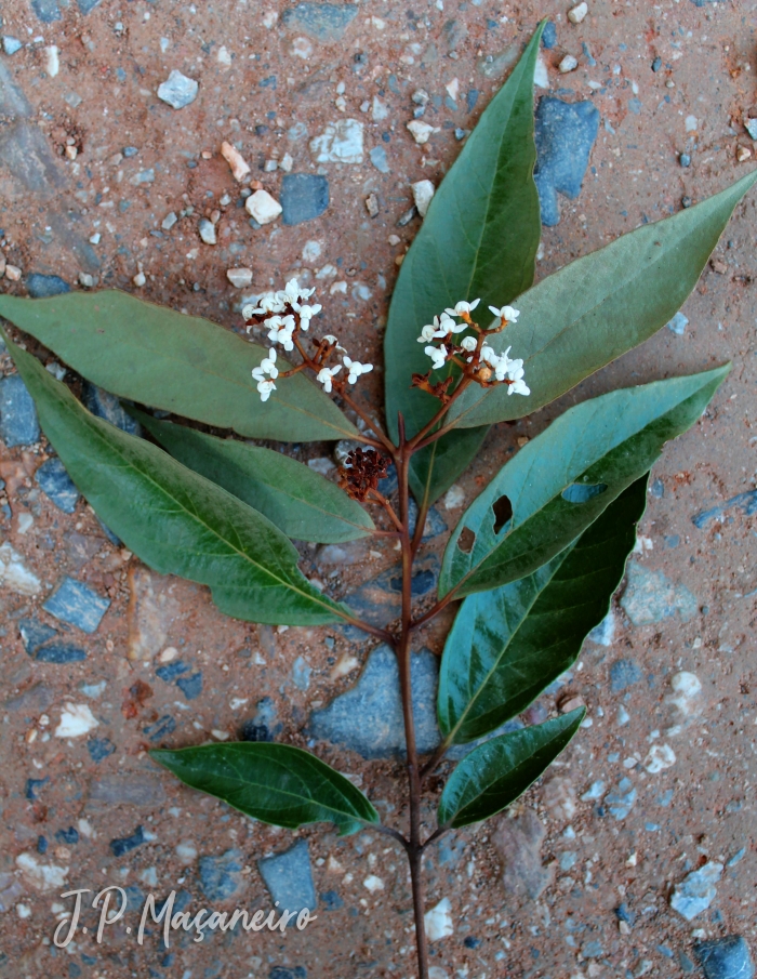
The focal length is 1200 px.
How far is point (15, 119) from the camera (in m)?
0.256
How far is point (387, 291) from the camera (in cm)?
26.1
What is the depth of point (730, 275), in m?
0.268
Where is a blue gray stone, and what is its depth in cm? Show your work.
Position in the image: (562, 150)
Edge pixels: (549, 226), (570, 103)
Size in the image = sqrt((570 - 549)**2 + (226 - 103)**2) = 125 px
Physical size ~ 2.8 cm
Depth = focal length * physical size / size in the image = 1200 * 2.8 / 125 = 26.9 cm
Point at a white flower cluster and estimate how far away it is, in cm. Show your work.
Position in the image: (287, 333)
Edge pixels: (260, 296), (349, 383)
Size in the image = sqrt((349 - 260)**2 + (383 - 296)**2) = 124 px
Physical size ~ 2.5 cm
Depth = focal length * physical size / size in the image = 1200 * 2.5 / 124 = 24.2 cm
